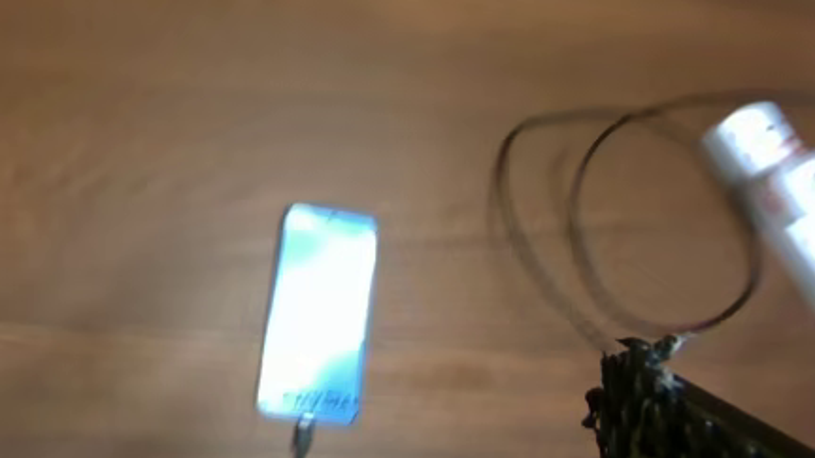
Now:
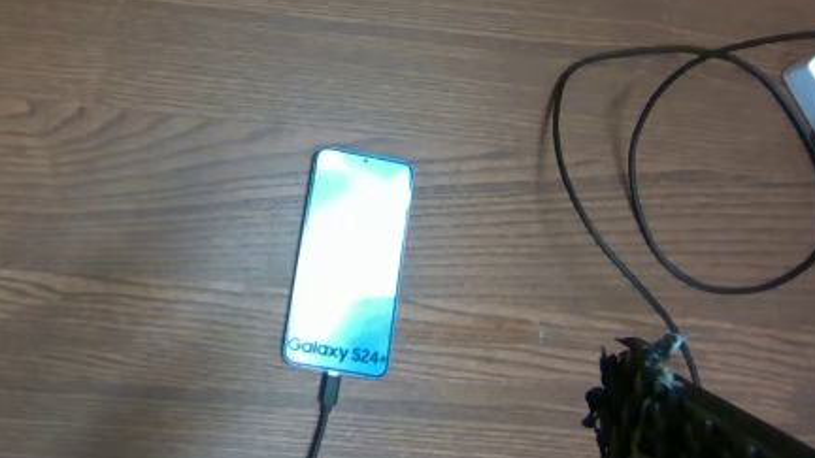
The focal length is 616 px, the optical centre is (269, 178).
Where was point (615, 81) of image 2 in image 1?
[555, 143]
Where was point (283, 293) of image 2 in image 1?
[257, 343]
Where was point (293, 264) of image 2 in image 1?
[265, 315]
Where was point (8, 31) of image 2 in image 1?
[0, 102]
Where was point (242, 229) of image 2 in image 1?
[218, 283]
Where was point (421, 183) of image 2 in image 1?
[384, 236]
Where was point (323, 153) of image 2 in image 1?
[293, 209]
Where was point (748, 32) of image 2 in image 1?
[667, 99]
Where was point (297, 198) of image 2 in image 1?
[269, 251]
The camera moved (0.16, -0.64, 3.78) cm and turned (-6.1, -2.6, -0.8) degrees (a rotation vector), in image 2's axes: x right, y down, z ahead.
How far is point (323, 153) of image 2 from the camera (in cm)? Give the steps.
Match in image 1: (293, 209)
Lens distortion: small
Without the rotation = (293, 209) rotated by (6.1, 2.6, 0.8) degrees = (321, 144)
Parallax in y = 144 − 153 = -9 px, too small to triangulate
Estimated depth ≈ 45.5 cm
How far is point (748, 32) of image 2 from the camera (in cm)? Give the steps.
Match in image 1: (667, 99)
Lens distortion: small
Without the rotation = (667, 99) rotated by (6.1, 2.6, 0.8) degrees = (718, 34)
Parallax in x = 718 − 748 = -30 px
Pixels from centre = 718 − 269 = 449 px
Depth = (focal length × move right − pixels from centre × move ahead) / parallax = (616 × 0.16 − 449 × 3.78) / (-30) = (98.56 − 1697.22) / (-30) = -1598.66 / (-30) = 53.3 cm
